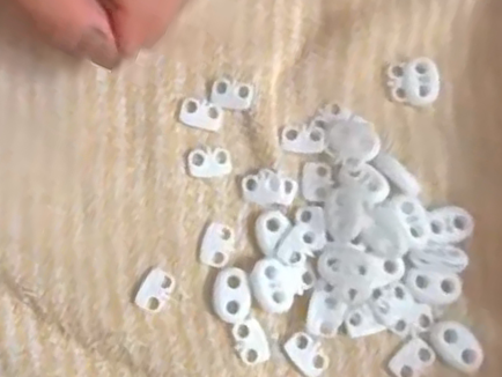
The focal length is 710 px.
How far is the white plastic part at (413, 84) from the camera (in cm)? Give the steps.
Edge pixels: (386, 83), (440, 83)
True span: about 2.3 cm
Span in the image = 440 - 386 = 54 px
Distance = focal length * true span / span in the image = 710 * 2.3 / 54 = 30.2 cm
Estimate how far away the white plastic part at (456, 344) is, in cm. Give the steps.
Edge pixels: (435, 324), (479, 368)
True span: about 2.5 cm
Span in the image = sqrt((479 - 435)^2 + (368 - 324)^2) = 62 px
Distance = focal length * true span / span in the image = 710 * 2.5 / 62 = 28.6 cm
